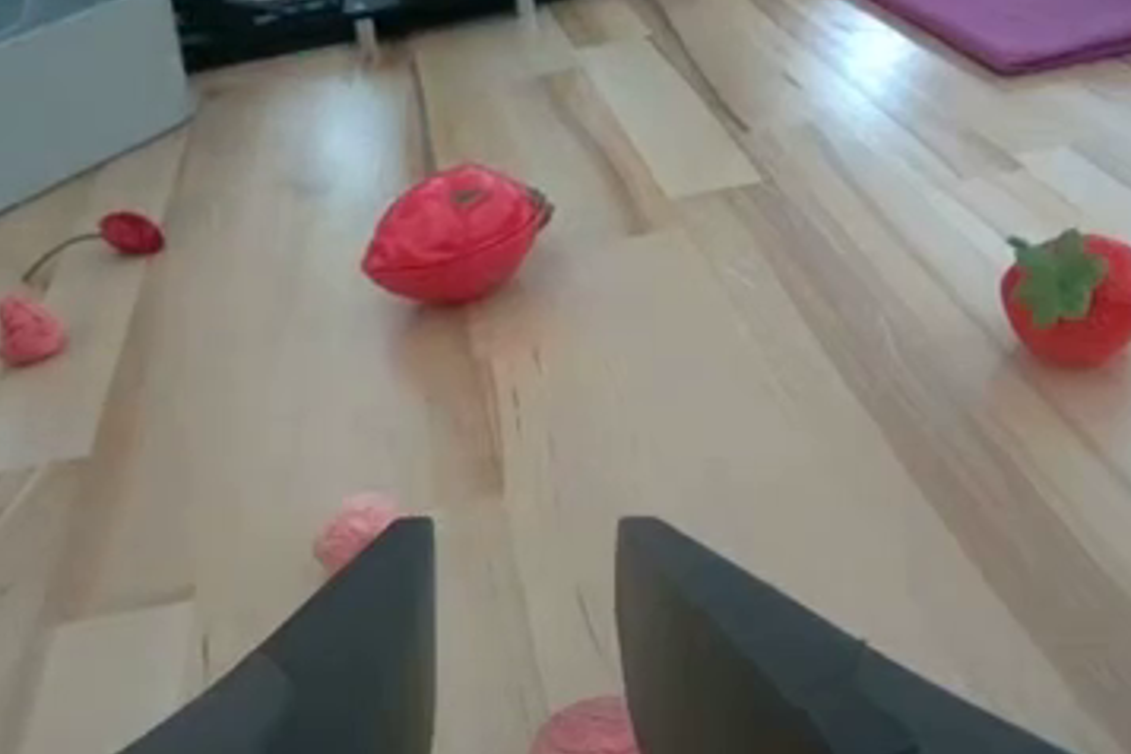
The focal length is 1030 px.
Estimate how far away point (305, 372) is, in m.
0.38
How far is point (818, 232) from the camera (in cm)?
39.7
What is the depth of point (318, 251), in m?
0.45
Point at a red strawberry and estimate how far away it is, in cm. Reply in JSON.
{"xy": [1072, 286], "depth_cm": 28.9}
